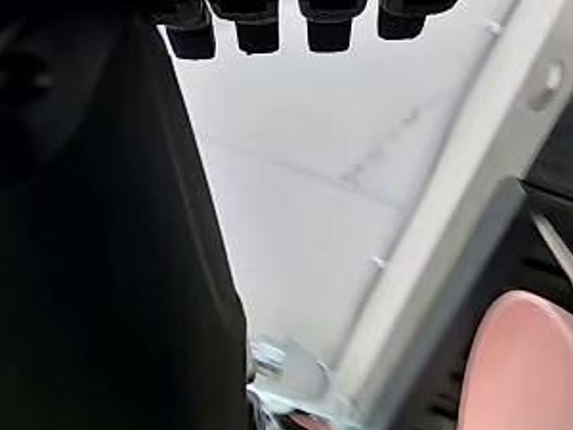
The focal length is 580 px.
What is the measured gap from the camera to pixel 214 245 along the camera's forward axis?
7.3 centimetres

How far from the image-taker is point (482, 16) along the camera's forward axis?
412 mm

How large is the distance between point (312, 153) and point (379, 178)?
58 mm

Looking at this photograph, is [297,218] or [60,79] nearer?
[60,79]

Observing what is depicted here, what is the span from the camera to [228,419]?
0.245 ft

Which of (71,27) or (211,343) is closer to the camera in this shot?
(71,27)

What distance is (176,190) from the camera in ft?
0.202

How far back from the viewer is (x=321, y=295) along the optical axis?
51.3cm

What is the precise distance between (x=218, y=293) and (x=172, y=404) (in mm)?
14

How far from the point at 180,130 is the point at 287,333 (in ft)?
1.581

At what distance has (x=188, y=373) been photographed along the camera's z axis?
65 millimetres

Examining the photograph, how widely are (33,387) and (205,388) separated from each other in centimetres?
1.9

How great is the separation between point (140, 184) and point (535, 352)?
21.8cm

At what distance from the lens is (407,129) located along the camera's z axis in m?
0.447

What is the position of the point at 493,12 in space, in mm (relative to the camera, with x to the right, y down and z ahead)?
(151, -148, 410)

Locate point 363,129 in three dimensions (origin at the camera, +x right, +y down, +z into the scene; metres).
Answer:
(0.060, -0.068, 0.450)

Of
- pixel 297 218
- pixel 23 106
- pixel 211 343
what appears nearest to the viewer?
pixel 23 106

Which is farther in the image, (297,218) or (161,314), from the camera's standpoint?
(297,218)

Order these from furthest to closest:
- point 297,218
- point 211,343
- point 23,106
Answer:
point 297,218, point 211,343, point 23,106

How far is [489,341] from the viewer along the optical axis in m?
0.277

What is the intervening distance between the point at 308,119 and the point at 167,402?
0.400m

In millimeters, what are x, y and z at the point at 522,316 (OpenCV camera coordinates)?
(96, 41, 241)

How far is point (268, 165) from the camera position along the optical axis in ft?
1.537
